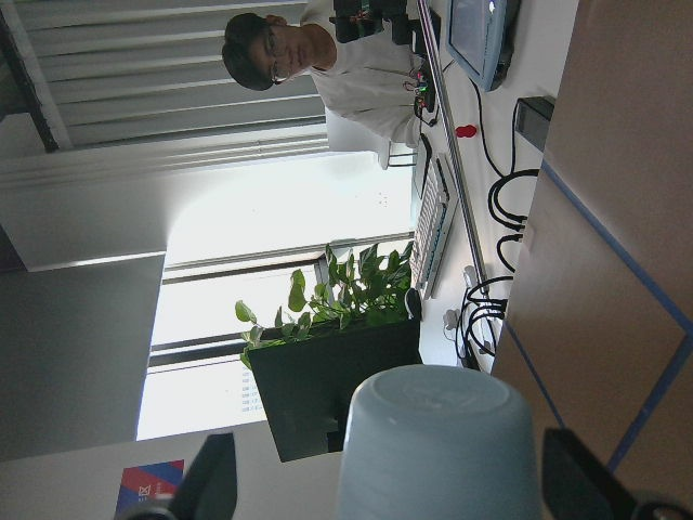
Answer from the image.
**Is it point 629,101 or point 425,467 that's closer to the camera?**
point 425,467

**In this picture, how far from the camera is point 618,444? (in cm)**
45.8

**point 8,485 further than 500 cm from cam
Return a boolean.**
false

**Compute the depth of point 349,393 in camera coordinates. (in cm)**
102.4

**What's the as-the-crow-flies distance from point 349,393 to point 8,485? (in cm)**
227.3

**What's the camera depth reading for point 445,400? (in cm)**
13.6

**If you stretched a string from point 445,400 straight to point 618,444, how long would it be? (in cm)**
41.2

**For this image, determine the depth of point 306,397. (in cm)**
100.2

